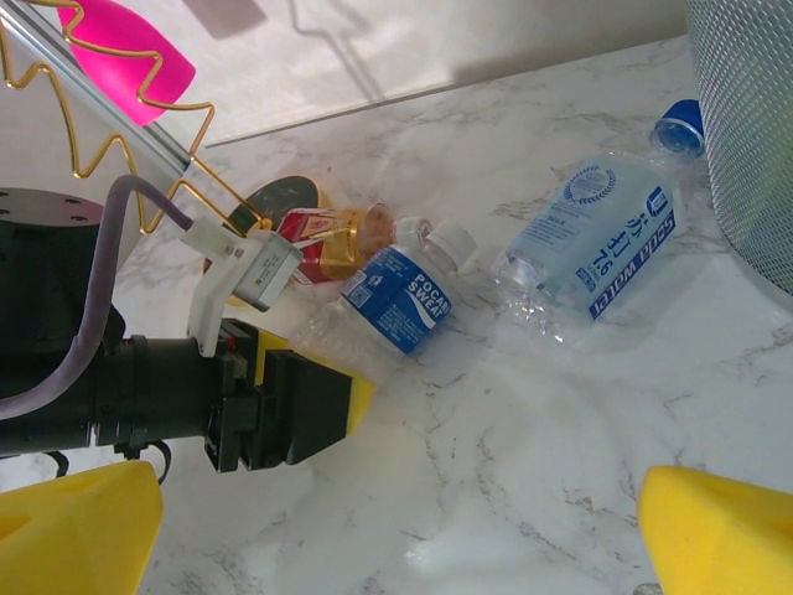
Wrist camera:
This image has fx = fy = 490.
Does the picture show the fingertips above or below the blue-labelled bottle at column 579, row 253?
below
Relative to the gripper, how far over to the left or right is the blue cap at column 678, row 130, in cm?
16.3 cm right
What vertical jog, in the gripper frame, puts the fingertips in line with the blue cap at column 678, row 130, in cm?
4.5 cm up
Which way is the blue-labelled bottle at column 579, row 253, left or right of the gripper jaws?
right
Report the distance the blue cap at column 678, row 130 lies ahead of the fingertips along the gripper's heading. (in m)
0.233 m
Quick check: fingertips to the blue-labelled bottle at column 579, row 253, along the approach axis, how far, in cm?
17.3 cm
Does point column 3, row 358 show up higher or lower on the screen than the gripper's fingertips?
higher
